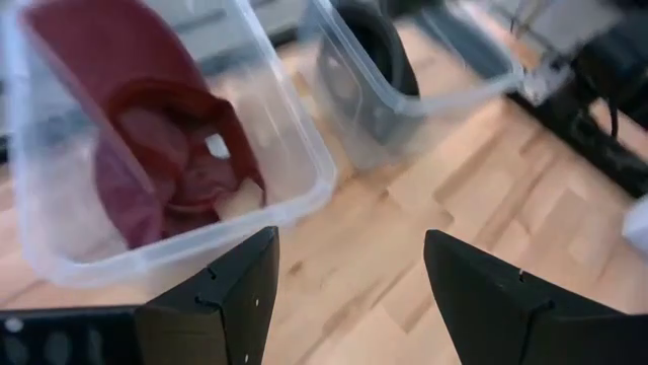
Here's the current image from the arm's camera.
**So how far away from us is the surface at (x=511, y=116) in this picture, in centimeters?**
62.6 cm

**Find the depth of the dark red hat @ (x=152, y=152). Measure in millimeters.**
322 mm

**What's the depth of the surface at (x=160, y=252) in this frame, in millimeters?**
204 mm

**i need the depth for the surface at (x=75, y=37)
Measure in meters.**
0.254 m

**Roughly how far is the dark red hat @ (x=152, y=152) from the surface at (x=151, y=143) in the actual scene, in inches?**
0.4 in

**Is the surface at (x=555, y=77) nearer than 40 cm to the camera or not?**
no

